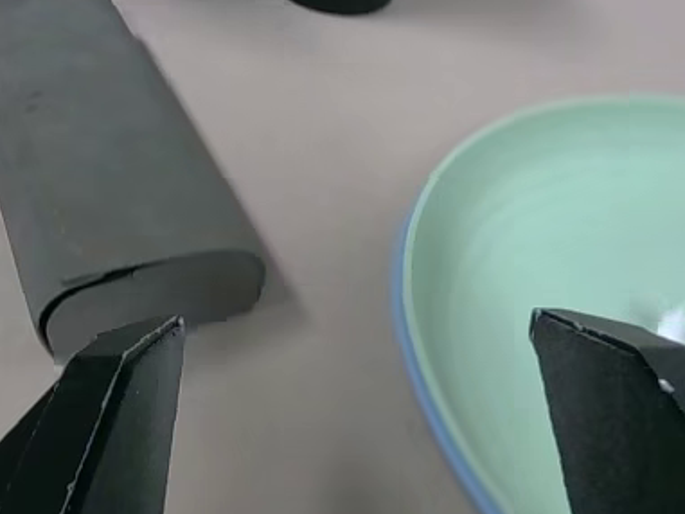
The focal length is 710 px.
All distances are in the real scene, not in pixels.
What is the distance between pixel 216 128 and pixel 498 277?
0.11m

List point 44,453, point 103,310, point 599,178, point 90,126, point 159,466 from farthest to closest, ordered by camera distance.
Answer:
point 599,178
point 90,126
point 103,310
point 159,466
point 44,453

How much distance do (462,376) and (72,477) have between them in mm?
127

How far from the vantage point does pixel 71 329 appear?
16.0cm

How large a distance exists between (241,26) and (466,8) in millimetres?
109

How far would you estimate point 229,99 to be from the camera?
256 millimetres

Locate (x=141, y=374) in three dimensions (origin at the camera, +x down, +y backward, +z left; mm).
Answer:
(13, -79, 23)

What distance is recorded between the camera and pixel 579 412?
0.09 meters

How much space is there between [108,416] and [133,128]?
14.5cm

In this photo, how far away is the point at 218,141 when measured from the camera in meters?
0.24

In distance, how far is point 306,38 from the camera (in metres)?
0.29

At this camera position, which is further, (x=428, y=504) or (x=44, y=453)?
(x=428, y=504)

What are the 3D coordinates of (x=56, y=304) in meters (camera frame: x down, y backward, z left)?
(0.011, -0.155, 0.065)

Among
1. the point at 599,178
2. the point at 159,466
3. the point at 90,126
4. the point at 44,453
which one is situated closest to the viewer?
the point at 44,453

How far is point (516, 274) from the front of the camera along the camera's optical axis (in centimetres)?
21.1

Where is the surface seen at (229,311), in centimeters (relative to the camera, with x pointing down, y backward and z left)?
(1.4, -18.2, 2.9)

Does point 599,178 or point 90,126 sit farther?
point 599,178

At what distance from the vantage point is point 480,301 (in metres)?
0.20

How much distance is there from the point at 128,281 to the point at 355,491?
7.2 centimetres

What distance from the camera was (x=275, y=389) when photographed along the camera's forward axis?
0.18 metres

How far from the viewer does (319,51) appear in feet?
0.94

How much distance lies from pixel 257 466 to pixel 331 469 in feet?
0.06

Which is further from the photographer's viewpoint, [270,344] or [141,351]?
[270,344]
